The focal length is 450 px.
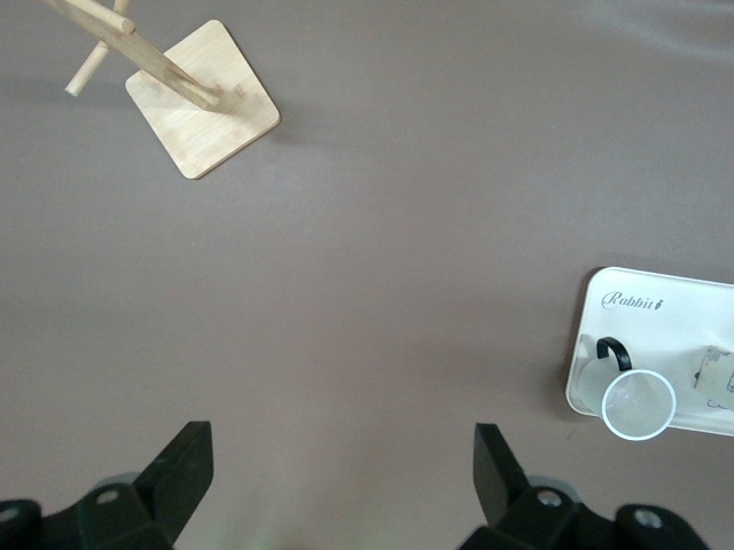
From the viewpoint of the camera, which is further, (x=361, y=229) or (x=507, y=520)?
(x=361, y=229)

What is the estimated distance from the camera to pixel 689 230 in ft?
2.061

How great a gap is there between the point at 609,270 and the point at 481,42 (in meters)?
0.366

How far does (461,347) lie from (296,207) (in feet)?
1.025

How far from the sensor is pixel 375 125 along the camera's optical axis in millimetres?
617

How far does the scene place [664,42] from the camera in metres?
0.600

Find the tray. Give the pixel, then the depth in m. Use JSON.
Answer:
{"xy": [688, 315], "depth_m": 0.640}

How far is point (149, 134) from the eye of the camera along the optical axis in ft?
2.038

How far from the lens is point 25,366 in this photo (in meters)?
0.660

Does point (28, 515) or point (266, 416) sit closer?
point (28, 515)

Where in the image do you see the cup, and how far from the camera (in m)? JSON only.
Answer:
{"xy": [639, 403], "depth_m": 0.613}

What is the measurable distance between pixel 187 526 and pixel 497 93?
0.794m

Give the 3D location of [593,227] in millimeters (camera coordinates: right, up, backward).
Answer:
(317, 75, -629)

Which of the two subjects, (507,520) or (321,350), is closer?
(507,520)

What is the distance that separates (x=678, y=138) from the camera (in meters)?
0.614

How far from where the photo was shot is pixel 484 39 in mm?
602

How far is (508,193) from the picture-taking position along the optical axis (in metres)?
0.625

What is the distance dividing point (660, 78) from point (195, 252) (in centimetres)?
69.3

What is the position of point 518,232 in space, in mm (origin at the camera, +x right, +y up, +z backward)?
(211, 68, -631)
